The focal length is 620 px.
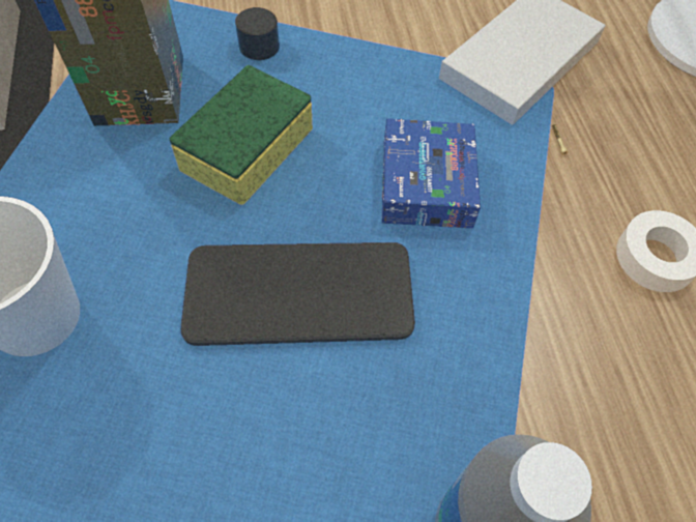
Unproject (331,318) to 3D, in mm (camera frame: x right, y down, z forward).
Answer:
(-11, 39, 423)

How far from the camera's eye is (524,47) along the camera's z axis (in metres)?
0.548

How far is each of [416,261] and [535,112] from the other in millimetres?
190

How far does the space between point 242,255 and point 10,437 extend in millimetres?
179

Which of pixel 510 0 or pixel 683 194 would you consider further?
pixel 510 0

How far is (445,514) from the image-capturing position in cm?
32.8

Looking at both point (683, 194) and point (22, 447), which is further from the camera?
point (683, 194)

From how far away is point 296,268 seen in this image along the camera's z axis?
44.2 centimetres

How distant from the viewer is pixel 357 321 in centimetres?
42.2

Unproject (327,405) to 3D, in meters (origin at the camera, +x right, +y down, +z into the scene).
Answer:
(-0.013, 0.092, 0.400)

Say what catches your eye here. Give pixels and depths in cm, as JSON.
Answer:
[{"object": "sponge", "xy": [242, 134], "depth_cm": 46.5}, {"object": "box", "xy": [521, 55], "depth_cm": 54.2}]

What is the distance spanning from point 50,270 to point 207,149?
5.65 inches

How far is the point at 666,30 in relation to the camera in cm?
57.8

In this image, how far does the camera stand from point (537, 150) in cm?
51.4

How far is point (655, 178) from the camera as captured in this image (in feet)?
1.651

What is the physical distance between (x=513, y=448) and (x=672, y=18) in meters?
0.505

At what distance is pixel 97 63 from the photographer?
18.15 inches
